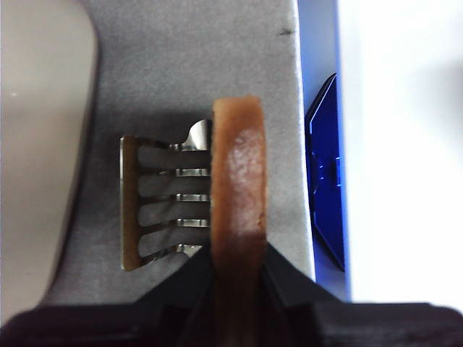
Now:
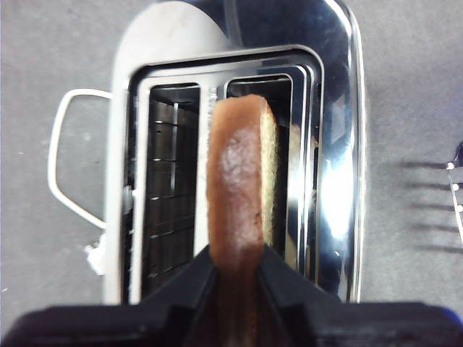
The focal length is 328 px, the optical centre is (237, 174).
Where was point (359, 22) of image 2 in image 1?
out of view
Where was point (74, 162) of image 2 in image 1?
out of view
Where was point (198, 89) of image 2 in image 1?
out of view
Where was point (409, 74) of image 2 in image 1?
[160, 33]
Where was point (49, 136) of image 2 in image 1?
out of view
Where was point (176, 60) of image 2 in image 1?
out of view
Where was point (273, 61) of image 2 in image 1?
out of view
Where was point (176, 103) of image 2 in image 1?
out of view
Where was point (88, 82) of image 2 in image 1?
out of view
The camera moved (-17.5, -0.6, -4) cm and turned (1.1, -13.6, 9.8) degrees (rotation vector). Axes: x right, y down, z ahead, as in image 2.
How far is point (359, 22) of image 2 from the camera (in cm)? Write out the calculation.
In image 1: out of view, so can't triangulate
Depth by eye: about 32.3 cm
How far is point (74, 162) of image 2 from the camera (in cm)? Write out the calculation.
In image 1: out of view, so can't triangulate
Depth by eye: about 47.6 cm
